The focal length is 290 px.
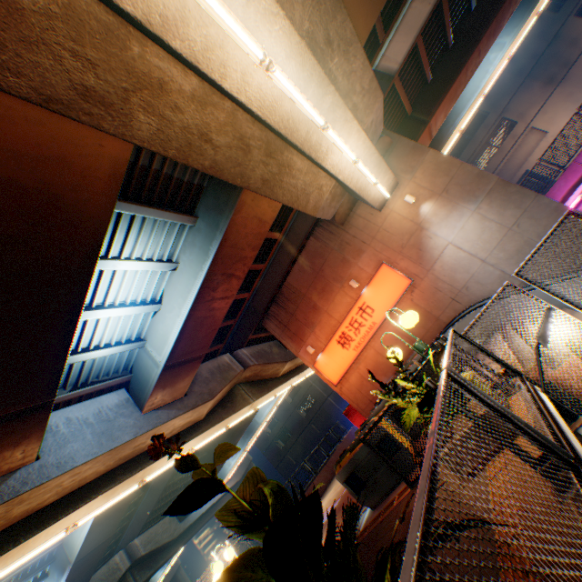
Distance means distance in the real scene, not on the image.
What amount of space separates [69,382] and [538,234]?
58.4 feet

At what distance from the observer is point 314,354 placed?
53.1 feet

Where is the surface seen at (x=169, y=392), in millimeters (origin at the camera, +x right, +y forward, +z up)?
(-5088, 12195, -4249)

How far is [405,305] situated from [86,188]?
41.3ft

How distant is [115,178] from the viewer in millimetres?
5730

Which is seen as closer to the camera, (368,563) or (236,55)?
(236,55)

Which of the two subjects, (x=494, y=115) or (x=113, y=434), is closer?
(x=113, y=434)

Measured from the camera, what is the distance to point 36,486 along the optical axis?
8109mm

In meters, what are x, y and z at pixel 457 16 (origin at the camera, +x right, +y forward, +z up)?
(8.45, 14.73, 13.88)

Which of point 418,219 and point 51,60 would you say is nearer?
point 51,60

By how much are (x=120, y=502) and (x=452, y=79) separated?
2808 cm

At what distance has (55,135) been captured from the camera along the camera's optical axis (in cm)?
469

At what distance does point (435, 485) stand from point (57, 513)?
12.4 m

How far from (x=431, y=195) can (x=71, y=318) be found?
13.8 metres

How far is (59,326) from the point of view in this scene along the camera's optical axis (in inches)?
264

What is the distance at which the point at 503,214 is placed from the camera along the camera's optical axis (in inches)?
458

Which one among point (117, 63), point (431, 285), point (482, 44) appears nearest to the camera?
point (117, 63)

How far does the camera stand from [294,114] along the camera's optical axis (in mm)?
6219

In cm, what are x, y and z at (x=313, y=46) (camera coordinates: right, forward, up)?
(49, 634, 532)

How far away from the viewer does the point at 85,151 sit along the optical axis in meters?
5.11

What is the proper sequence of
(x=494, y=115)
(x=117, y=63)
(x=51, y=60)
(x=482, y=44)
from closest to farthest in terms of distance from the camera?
1. (x=51, y=60)
2. (x=117, y=63)
3. (x=482, y=44)
4. (x=494, y=115)

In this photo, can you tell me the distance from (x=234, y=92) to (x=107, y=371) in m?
10.8

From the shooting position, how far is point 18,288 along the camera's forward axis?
18.4ft
